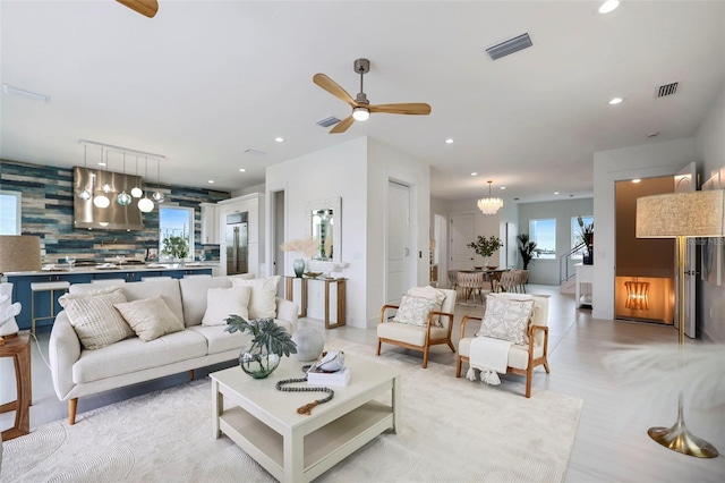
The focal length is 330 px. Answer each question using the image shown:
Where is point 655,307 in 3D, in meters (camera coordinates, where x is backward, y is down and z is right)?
(-6.04, 1.21, 5.36)

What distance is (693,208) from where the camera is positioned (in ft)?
6.95

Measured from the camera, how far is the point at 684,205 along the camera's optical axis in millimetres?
2143

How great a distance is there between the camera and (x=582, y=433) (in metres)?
2.33

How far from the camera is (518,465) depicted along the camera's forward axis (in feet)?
6.49

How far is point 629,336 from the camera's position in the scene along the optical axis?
16.0 ft

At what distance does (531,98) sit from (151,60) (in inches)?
159

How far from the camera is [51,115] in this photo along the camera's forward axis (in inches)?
172

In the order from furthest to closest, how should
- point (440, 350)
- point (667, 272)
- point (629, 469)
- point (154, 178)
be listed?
point (154, 178) > point (667, 272) > point (440, 350) > point (629, 469)

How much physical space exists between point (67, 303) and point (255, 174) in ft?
18.2

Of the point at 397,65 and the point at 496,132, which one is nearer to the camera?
the point at 397,65

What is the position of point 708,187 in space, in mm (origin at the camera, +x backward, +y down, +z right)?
(-3926, -640, 4118)

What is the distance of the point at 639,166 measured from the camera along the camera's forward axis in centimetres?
564

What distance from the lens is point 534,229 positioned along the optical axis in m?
12.2

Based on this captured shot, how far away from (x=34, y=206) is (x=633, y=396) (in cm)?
1016

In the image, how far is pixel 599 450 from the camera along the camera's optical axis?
214 centimetres

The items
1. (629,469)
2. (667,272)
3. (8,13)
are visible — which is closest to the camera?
(629,469)

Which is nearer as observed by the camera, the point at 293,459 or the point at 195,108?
the point at 293,459

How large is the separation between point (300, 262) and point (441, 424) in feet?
13.1

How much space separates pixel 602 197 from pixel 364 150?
434 cm

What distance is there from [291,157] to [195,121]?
2.03 m

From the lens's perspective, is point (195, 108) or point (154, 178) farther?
point (154, 178)

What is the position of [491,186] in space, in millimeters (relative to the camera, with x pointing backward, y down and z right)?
(-9320, -1552, 3632)
